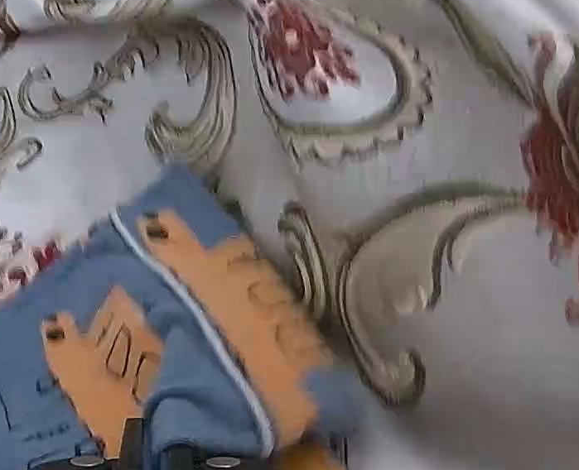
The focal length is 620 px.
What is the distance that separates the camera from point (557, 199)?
0.15m

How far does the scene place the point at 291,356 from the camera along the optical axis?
0.588 ft

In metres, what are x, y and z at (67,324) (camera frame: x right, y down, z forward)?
(-0.080, 0.032, 0.213)

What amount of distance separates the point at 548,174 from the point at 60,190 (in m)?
0.22

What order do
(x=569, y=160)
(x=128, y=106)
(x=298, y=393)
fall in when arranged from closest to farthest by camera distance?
(x=569, y=160), (x=298, y=393), (x=128, y=106)

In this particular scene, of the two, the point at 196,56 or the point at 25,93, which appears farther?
the point at 25,93

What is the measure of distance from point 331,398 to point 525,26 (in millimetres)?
112

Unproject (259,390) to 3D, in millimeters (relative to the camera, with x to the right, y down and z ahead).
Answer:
(-7, 42, 164)

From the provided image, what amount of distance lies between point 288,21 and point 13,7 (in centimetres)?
21.4

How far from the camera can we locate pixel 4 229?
272 millimetres

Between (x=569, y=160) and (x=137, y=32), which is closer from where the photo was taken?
(x=569, y=160)

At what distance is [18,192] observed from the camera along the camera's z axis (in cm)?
29.1

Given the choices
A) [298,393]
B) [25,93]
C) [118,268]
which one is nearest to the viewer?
[298,393]

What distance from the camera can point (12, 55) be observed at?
36.0cm

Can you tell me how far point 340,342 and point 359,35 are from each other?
3.80 inches

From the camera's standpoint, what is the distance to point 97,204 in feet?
0.92

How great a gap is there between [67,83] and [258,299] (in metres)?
0.20

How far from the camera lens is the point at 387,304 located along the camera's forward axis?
6.95 inches

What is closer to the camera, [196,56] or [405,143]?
[405,143]

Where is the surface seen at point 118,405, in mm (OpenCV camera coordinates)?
(-53, 54, 185)

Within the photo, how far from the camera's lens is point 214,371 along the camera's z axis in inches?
6.82

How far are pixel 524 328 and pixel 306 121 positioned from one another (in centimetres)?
8.5

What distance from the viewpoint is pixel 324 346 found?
18.7cm
